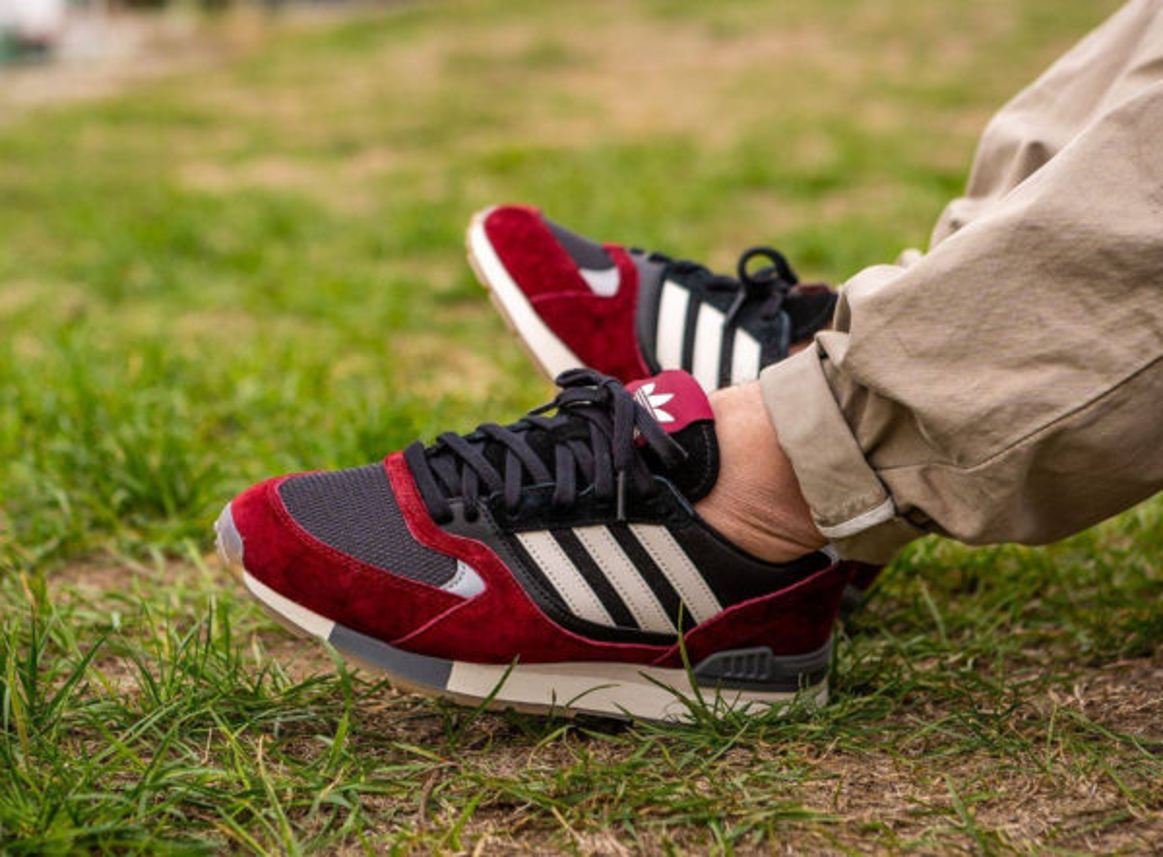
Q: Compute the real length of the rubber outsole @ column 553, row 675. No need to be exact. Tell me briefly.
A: It measures roughly 29 cm.
